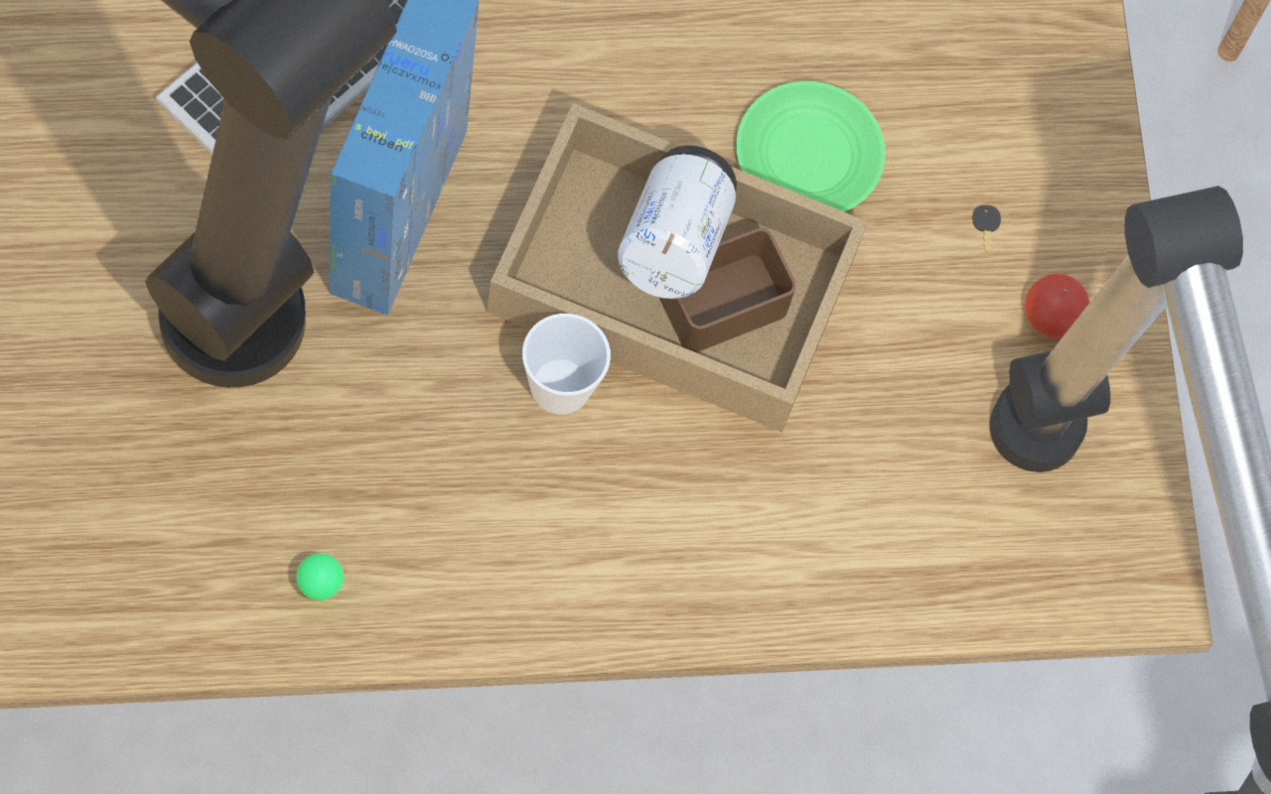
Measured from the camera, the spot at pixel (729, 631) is 3.07 meters away.
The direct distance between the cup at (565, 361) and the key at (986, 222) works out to 0.44 meters.
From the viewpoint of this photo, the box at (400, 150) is 2.91 meters away.
